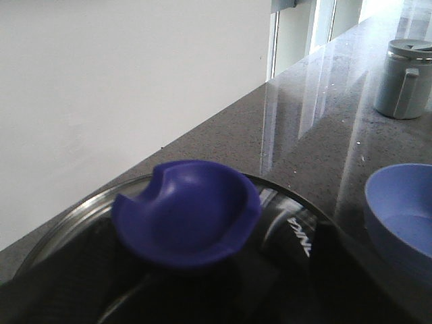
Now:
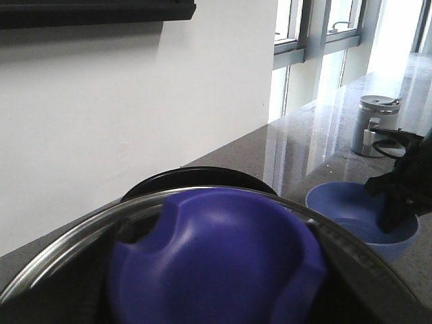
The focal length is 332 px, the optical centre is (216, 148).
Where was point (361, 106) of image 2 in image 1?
[391, 54]
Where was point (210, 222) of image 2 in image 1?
moved
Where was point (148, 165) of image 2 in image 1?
[115, 152]
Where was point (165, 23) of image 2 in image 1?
out of view
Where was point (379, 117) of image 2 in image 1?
[416, 68]
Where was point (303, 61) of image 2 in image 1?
[294, 5]
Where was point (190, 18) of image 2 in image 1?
out of view
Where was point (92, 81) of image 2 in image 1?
[2, 28]
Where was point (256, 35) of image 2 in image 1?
out of view
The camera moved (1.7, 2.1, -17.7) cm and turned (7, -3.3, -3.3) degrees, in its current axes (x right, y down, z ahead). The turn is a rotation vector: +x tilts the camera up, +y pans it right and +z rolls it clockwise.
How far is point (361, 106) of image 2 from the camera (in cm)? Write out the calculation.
Match in image 1: (391, 54)
Lens distortion: small
Corrected for the turn = (391, 54) rotated by (-7, 3.3, 3.3) degrees = (415, 105)
Disparity in x = 415 − 361 = 54 px
Pixels from centre = 415 − 216 = 199 px
Depth = (focal length × move right − pixels from centre × move ahead) ÷ disparity = (332 × 1.7 − 199 × (-17.7)) ÷ 54 = (564.4 − (-3522.3)) ÷ 54 = 4086.7 ÷ 54 = 75.7 cm
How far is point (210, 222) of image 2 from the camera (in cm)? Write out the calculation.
Match in image 1: it moved, so can't triangulate
Estimated depth ≈ 10.2 cm
